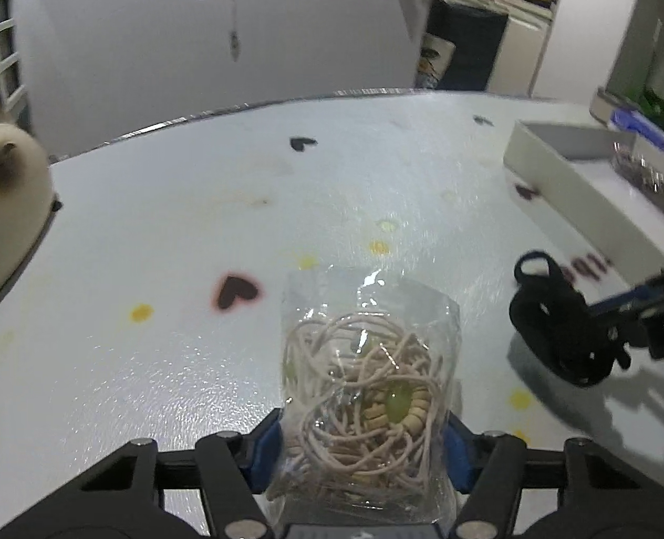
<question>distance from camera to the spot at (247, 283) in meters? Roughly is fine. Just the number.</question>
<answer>0.24</answer>
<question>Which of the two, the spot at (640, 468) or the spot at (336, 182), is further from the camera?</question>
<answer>spot at (336, 182)</answer>
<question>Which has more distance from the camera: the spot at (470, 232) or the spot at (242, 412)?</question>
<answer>spot at (470, 232)</answer>
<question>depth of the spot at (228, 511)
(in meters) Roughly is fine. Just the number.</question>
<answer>0.06</answer>
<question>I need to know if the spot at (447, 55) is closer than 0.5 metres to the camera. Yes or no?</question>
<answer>no</answer>
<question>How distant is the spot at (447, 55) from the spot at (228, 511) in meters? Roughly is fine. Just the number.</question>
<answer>1.46</answer>
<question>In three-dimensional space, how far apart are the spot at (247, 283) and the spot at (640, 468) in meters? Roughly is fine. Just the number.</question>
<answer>0.27</answer>
